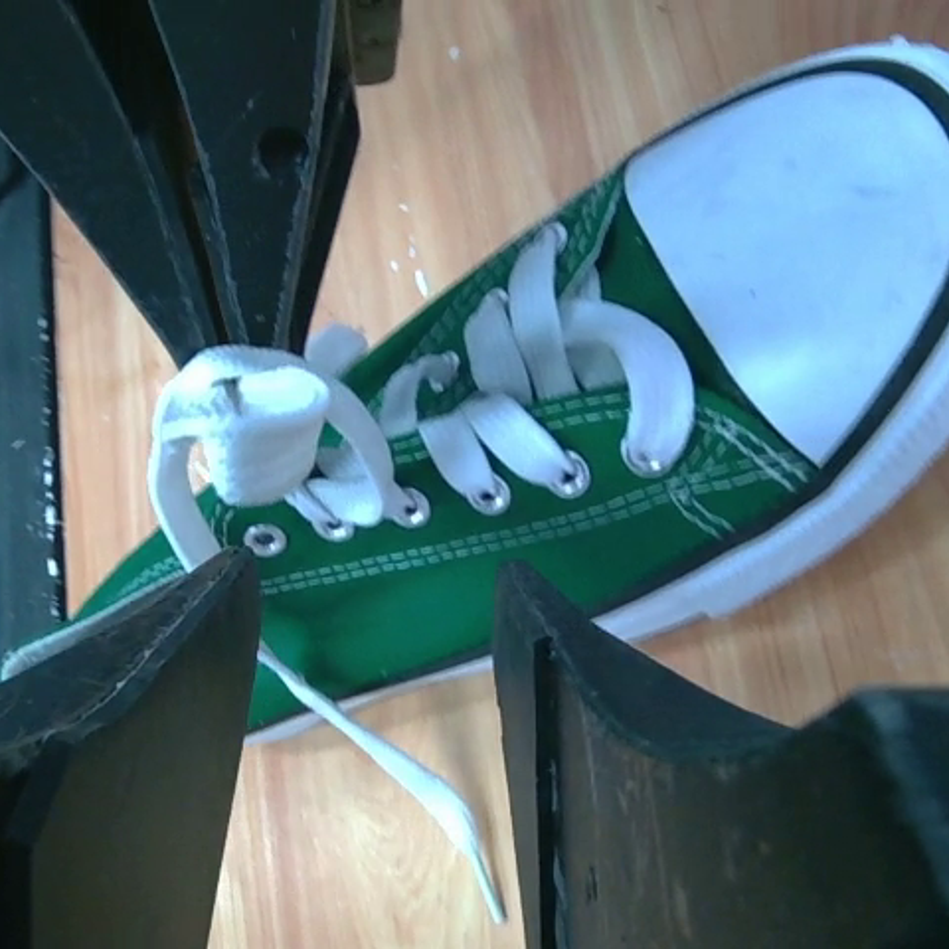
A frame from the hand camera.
If a laser dot intended for the shoe fell on the white shoelace, would the dot be off to the left or right of where it should be? left
Suppose the picture is mirrored top-to-bottom. Is the white shoelace then to the left or right of the shoe? left
